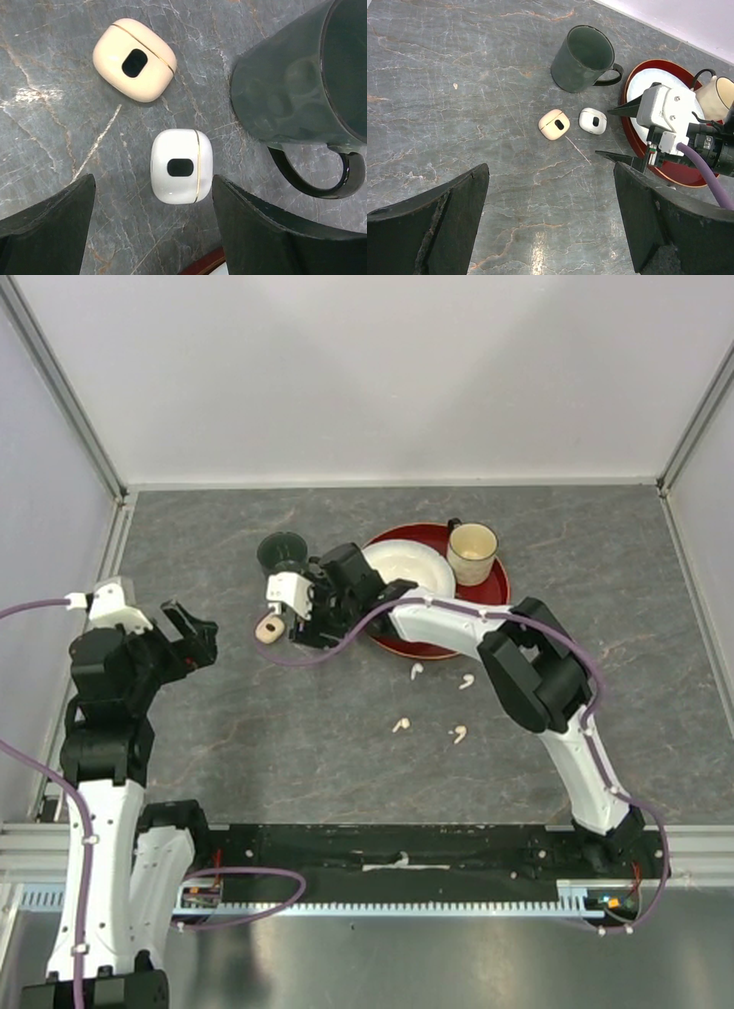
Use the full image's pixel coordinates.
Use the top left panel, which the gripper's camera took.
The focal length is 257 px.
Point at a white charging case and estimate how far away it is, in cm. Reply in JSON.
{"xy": [182, 166], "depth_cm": 17.2}
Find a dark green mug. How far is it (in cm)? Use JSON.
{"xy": [302, 76], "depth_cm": 13.7}
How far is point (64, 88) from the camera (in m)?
0.172
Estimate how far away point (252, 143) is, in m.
0.217
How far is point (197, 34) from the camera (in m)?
0.201
